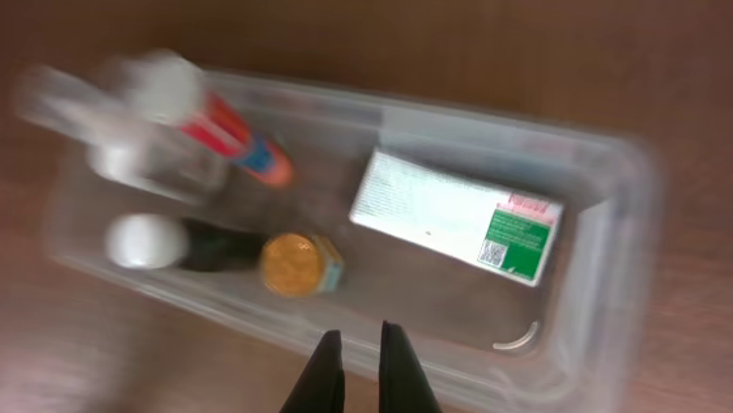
Question: Pixel (602, 396): more than 20cm from the lens or not? Answer yes or no.
Answer: yes

Question: Camera-to-pixel (455, 181) range? Reply in plain English.
Answer: Along the camera's viewing axis, pixel (455, 181) is 27.5cm out.

Question: Distance to pixel (80, 344) exceeds distance to pixel (721, 221) by how much? Reply in plain English.
Answer: The extra depth of pixel (80, 344) over pixel (721, 221) is 7.8cm.

Question: checking depth order, pixel (580, 367) or pixel (363, 153) nearer the camera? Reply in plain English.
Answer: Measured from the camera, the closer of pixel (580, 367) and pixel (363, 153) is pixel (580, 367).

Question: How far into the scene is pixel (56, 407), counting from the camera? Reply in plain English.
Answer: Pixel (56, 407) is at a depth of 34.4cm.

Question: I need the actual distance from pixel (363, 153) to pixel (455, 181), not the on-screen one. Reply in plain English.
Answer: Pixel (455, 181) lies at a distance from pixel (363, 153) of about 8.1cm.

Question: Based on this photo, what's the distance between pixel (580, 367) and pixel (56, 407)? Reply in plain English.
Answer: Taking depth into account, pixel (580, 367) and pixel (56, 407) are 40.7cm apart.

